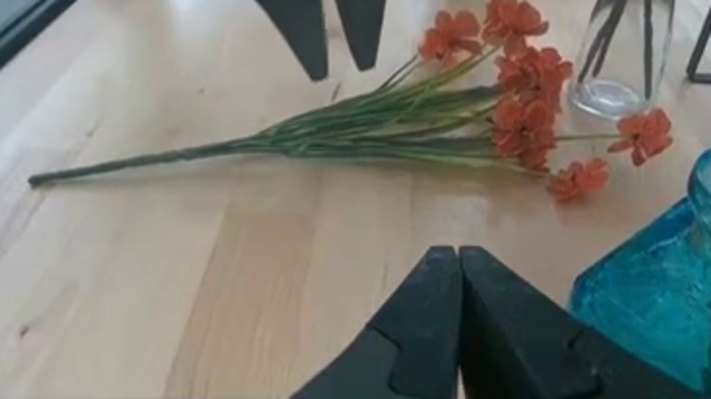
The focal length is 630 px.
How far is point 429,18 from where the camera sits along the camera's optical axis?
1.692ft

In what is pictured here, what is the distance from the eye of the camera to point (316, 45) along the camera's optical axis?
0.35 m

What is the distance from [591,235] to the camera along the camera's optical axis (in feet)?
1.04

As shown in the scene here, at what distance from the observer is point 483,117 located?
14.31 inches

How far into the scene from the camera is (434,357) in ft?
0.22

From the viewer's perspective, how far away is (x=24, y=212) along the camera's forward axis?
0.33 meters

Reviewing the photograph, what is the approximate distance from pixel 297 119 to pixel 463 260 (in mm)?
300

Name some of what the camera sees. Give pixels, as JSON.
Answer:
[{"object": "clear glass vase", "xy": [636, 12]}]

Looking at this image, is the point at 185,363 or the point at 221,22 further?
the point at 221,22

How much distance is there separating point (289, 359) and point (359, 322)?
34mm

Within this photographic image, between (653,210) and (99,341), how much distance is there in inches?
10.96

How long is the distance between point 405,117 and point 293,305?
0.14m

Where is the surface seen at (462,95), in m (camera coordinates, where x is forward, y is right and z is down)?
(0.369, 0.064, -0.062)

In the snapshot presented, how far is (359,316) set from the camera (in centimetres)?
27.6

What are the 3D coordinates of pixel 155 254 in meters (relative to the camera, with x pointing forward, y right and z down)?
(0.303, -0.092, 0.025)

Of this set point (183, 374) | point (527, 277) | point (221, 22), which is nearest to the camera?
point (183, 374)

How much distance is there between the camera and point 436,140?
1.201 ft

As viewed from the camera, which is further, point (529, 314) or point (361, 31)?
point (361, 31)
